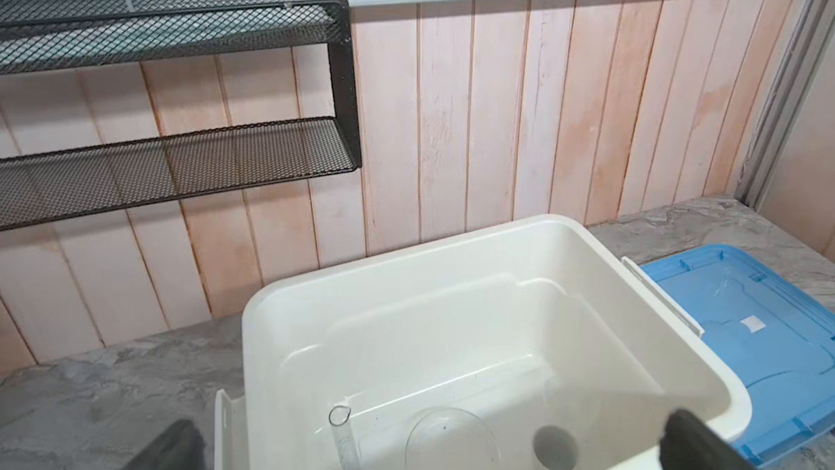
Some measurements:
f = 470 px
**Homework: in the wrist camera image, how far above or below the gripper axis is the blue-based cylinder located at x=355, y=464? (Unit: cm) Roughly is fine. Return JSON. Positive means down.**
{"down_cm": 29}

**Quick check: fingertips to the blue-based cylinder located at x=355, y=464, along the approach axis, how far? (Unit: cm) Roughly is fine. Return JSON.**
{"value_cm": 19}

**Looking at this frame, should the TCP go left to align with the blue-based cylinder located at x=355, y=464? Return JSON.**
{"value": true}

